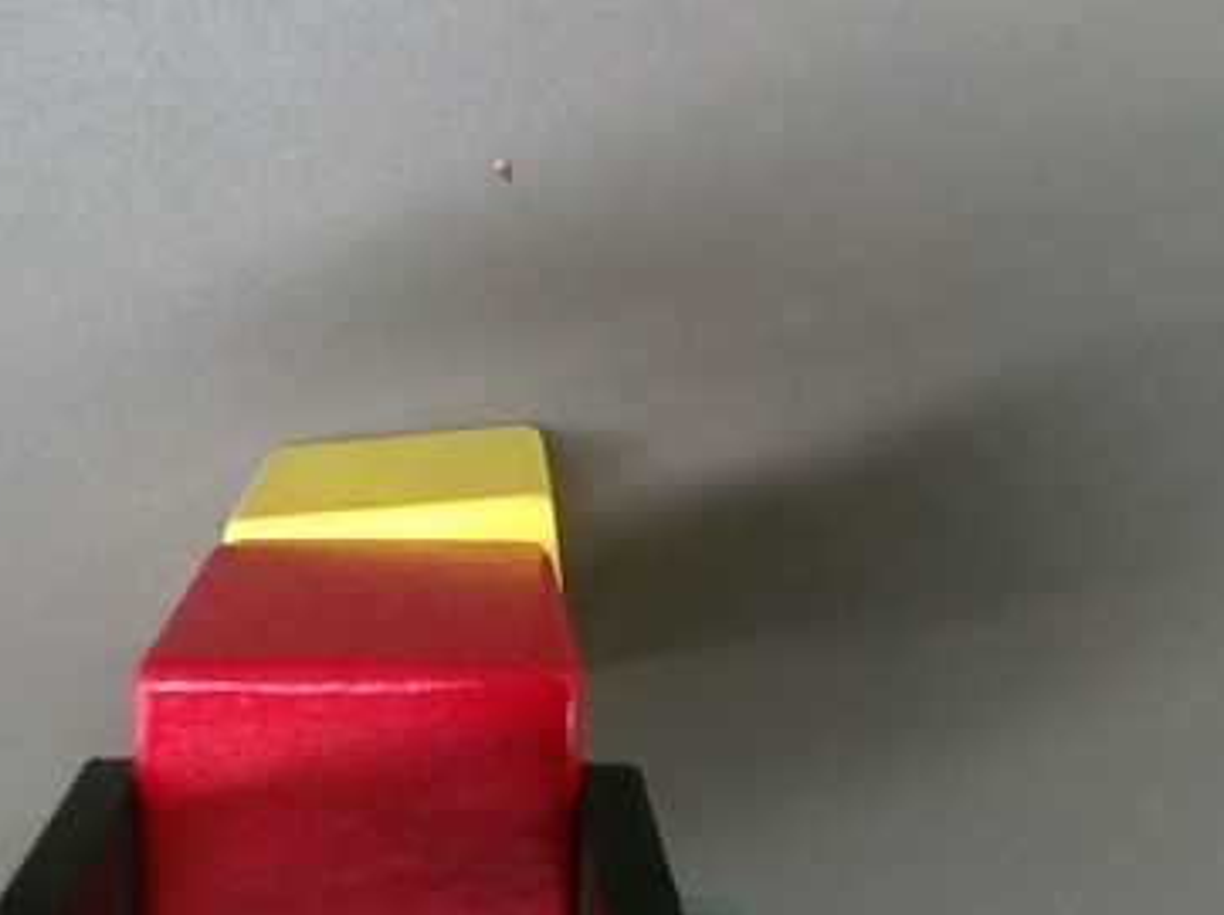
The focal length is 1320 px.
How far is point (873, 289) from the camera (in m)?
0.235
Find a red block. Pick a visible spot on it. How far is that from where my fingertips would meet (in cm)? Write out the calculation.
Where the fingertips would meet: at (358, 833), depth ≈ 16.4 cm
Red block: at (357, 709), depth ≈ 14.8 cm
Forward = object depth − fingertip depth = 14.8 − 16.4 = -1.6 cm
Right of the fingertips ≈ 0.1 cm
Down from the fingertips ≈ -2.0 cm
Total distance = √(forward² + right² + down²) = √((-1.6)² + 0.1² + (-2.0)²) = 2.6 cm
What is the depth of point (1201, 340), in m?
0.236
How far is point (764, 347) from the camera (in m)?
0.238
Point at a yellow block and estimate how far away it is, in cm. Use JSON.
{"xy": [456, 482], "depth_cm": 21.0}
